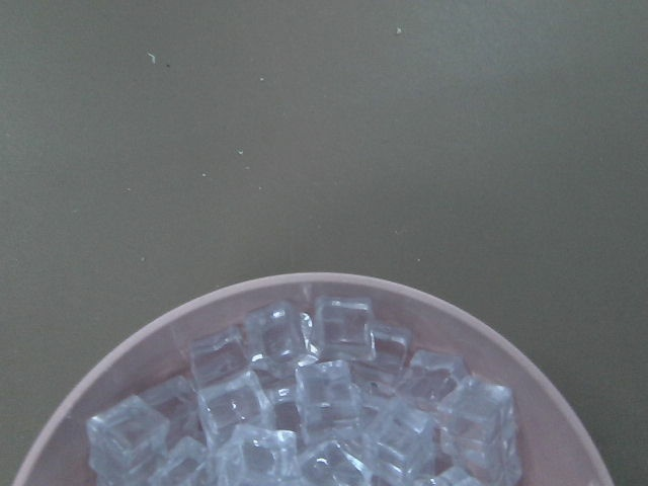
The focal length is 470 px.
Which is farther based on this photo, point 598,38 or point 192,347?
point 598,38

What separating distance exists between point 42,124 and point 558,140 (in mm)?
309

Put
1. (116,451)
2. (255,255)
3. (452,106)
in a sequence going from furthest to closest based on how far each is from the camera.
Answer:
(452,106), (255,255), (116,451)

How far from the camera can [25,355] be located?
9.80 inches

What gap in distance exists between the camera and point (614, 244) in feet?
0.886

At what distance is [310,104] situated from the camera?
285 mm

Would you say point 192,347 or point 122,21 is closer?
point 192,347

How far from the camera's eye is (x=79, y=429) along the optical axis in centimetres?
15.9

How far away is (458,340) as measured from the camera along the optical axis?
175 millimetres

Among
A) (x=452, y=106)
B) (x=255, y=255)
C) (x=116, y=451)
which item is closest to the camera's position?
(x=116, y=451)

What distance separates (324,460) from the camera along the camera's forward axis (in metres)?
0.177

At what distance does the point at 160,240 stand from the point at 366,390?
0.147m

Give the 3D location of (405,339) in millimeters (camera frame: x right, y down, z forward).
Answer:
(32, 37, 187)

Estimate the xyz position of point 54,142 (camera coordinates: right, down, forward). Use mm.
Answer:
(-159, -61, 276)

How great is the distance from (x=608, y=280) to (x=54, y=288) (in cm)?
30.8

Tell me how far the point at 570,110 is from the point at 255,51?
0.647 ft

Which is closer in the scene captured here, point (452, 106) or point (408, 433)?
point (408, 433)

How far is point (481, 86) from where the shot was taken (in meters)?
0.291

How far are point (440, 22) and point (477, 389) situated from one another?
232 mm

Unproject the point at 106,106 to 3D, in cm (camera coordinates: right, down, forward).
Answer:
(-13.0, -8.3, 28.2)

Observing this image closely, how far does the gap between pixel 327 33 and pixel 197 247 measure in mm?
156

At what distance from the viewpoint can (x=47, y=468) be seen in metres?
0.153

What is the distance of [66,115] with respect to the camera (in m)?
0.280
